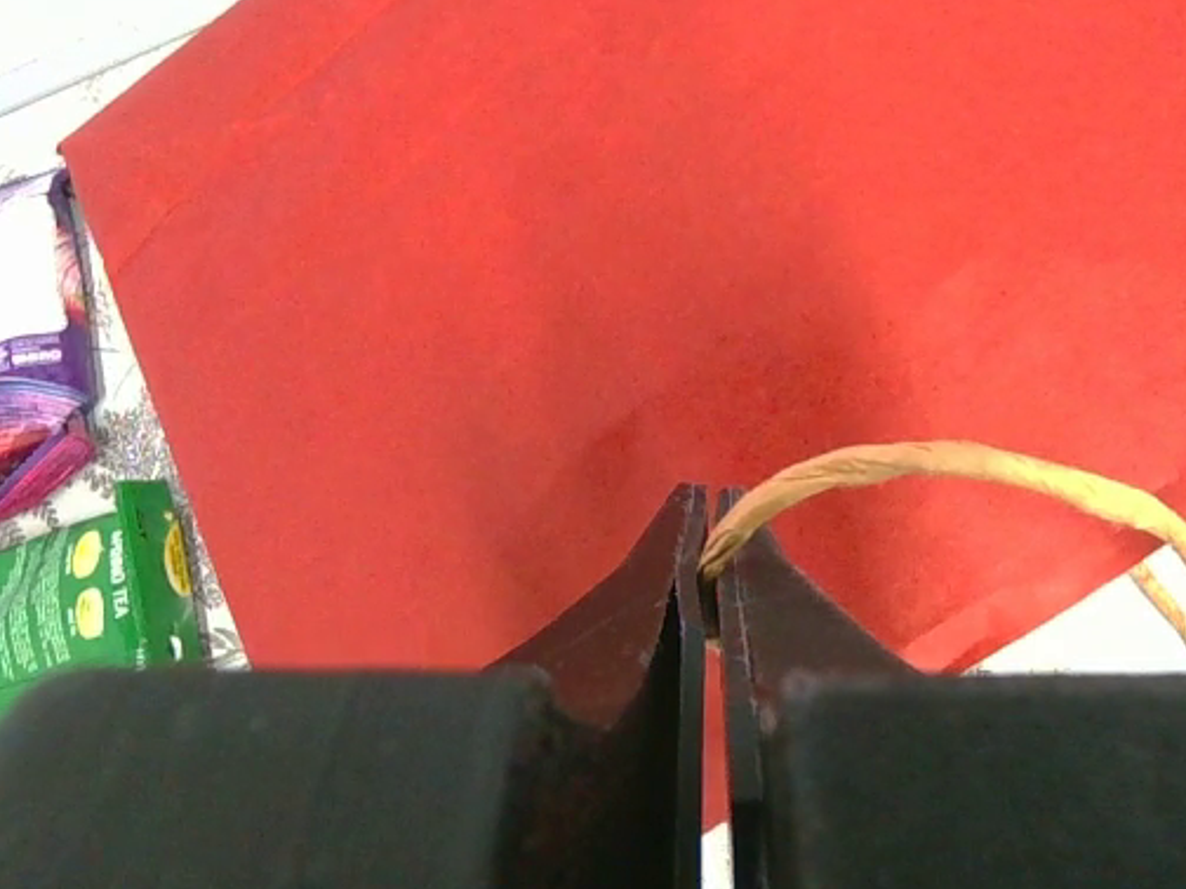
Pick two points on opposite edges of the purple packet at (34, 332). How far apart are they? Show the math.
True size ≈ 14.2 cm
Edges: (34, 177), (34, 504)
Size in the image = 504 - 177 = 327 px
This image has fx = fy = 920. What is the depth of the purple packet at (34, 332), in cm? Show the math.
Depth = focal length · true size / size in the image = 920 · 14.2 / 327 = 40.0 cm
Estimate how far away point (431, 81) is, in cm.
24.0
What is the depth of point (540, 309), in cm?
22.1
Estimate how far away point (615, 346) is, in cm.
21.4
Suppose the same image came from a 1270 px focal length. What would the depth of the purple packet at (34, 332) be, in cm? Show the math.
Depth = focal length · true size / size in the image = 1270 · 14.2 / 327 = 55.1 cm
